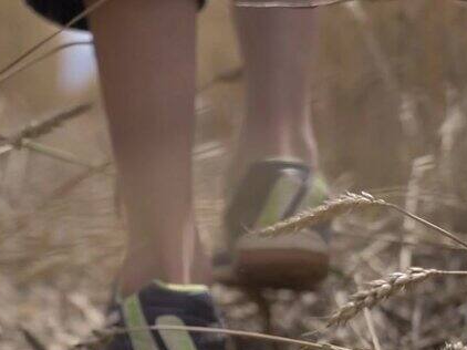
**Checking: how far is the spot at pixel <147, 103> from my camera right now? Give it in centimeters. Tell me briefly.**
The distance from the camera to the spot at pixel <147, 103> is 76.0 cm.

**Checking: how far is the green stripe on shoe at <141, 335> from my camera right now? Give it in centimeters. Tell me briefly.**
The distance from the camera to the green stripe on shoe at <141, 335> is 76.5 cm.

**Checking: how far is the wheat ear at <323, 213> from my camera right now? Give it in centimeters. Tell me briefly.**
The distance from the camera to the wheat ear at <323, 213> is 64.6 cm.

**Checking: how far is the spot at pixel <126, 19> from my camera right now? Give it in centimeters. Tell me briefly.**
The distance from the camera to the spot at pixel <126, 19> is 75.4 cm.

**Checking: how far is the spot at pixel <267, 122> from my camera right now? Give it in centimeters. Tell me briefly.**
The distance from the camera to the spot at pixel <267, 122> is 86.6 cm.

